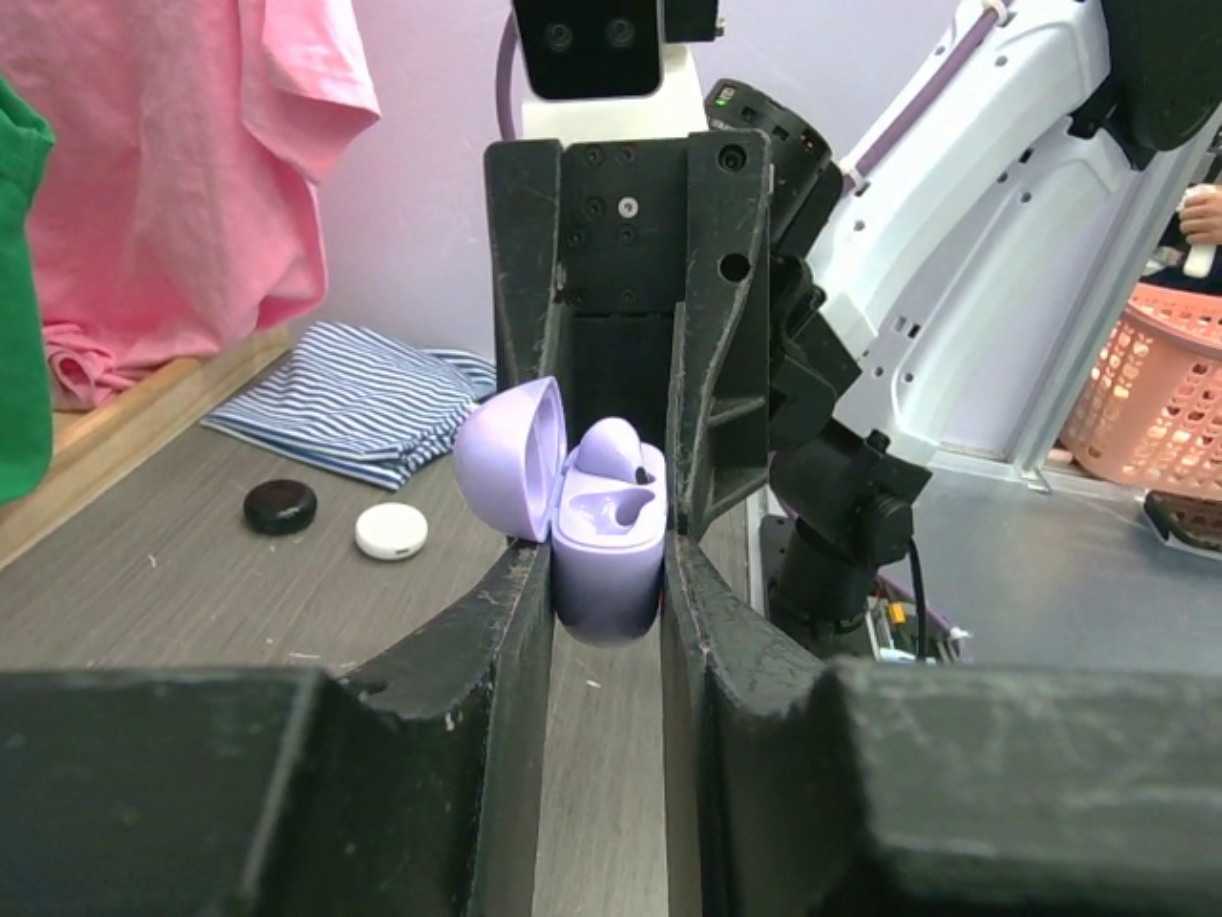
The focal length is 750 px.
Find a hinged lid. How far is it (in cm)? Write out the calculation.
Position in the image: (510, 444)
Edge pixels: (493, 528), (524, 384)
Size in the image = √((524 − 493)² + (528 − 384)²) = 147 px
True size ≈ 2.7 cm
Depth = focal length × true size ÷ size in the image = 750 × 2.7 ÷ 147 = 13.8 cm
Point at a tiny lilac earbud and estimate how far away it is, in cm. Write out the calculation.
Position in the image: (608, 453)
Edge pixels: (577, 450), (640, 450)
Size in the image = 640 − 577 = 63 px
True size ≈ 1.2 cm
Depth = focal length × true size ÷ size in the image = 750 × 1.2 ÷ 63 = 14.3 cm
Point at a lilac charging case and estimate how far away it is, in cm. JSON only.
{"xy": [520, 482], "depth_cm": 12.6}
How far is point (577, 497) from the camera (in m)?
0.137
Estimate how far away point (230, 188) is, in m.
0.542
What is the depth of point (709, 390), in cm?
17.9
